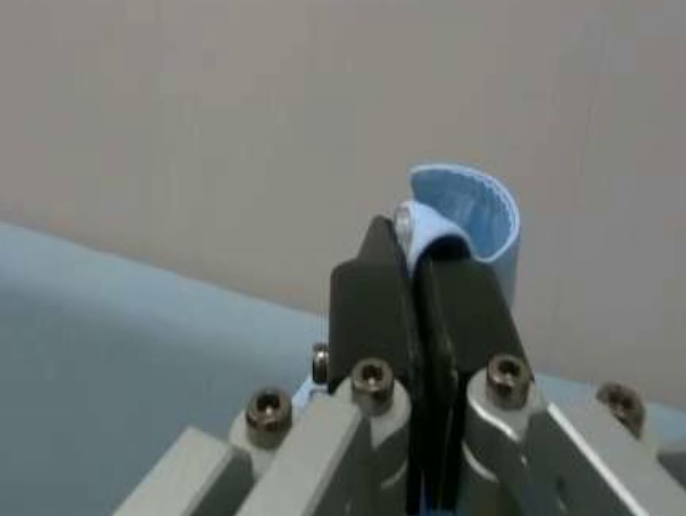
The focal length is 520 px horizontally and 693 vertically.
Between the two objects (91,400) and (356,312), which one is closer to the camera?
(356,312)

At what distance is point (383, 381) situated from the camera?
0.313ft

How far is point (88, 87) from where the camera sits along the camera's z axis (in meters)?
0.764

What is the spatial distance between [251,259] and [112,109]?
0.265 metres

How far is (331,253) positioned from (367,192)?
82mm

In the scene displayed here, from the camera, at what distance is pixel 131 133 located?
2.490 ft

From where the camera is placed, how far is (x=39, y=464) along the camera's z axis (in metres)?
0.748

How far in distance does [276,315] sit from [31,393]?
1.203 feet

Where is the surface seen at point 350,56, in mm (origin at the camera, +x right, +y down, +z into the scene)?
(10, -192, 658)

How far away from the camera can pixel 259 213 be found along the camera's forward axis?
72.9cm

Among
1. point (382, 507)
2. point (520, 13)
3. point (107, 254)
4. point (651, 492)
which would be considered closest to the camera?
point (651, 492)

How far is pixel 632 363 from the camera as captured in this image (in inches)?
24.92

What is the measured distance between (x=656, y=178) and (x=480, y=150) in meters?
0.201

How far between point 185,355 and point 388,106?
0.352 metres

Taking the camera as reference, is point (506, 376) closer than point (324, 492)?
No

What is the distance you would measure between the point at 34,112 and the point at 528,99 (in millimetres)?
721

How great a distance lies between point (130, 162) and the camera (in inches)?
30.26

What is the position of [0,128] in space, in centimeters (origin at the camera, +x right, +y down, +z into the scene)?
(-53.9, -15.3, 81.7)

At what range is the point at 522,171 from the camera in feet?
2.064

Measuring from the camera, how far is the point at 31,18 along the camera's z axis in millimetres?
768

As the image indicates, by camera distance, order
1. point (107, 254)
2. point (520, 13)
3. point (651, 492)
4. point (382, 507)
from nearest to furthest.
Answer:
1. point (651, 492)
2. point (382, 507)
3. point (520, 13)
4. point (107, 254)

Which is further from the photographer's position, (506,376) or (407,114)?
(407,114)

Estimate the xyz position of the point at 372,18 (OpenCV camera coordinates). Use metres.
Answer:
(0.037, -0.224, 0.643)
